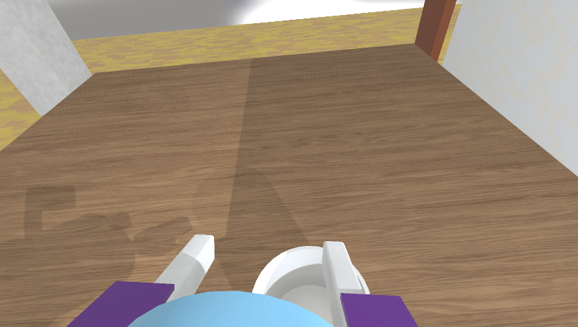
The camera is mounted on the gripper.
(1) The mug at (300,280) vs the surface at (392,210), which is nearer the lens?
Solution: I'd say the mug at (300,280).
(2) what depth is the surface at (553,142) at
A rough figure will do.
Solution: The surface at (553,142) sits about 0.49 m away.
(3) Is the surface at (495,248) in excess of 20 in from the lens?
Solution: nope
